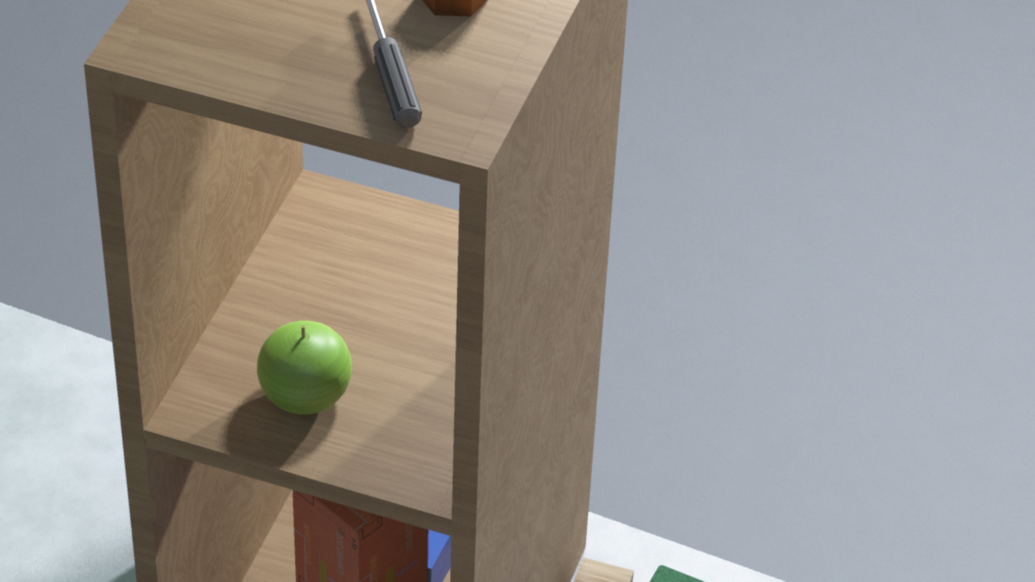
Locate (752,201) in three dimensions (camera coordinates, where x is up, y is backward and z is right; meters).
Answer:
(0.122, -3.773, 0.318)

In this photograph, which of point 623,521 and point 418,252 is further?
point 623,521

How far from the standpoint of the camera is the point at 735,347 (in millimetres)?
3577

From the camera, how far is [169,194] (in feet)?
5.883

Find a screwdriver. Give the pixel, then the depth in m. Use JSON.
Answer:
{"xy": [394, 75], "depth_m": 1.623}

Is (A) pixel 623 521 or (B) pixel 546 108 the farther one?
(A) pixel 623 521

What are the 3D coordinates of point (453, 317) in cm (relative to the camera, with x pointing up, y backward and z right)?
(-1.8, -194.8, -4.5)

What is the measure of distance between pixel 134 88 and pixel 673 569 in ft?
2.400

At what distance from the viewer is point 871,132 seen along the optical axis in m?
3.881

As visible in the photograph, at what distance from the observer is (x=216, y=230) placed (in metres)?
1.899

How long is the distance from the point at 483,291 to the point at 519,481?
283 millimetres

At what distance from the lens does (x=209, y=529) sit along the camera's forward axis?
2.062 meters

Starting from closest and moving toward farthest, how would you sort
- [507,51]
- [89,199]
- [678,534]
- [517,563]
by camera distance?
1. [507,51]
2. [517,563]
3. [678,534]
4. [89,199]

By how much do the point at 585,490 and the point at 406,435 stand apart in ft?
1.087

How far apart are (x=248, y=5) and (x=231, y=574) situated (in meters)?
0.604

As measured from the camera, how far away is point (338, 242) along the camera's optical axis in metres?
1.998

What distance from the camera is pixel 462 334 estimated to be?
1.692 m

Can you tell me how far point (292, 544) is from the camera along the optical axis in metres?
2.206
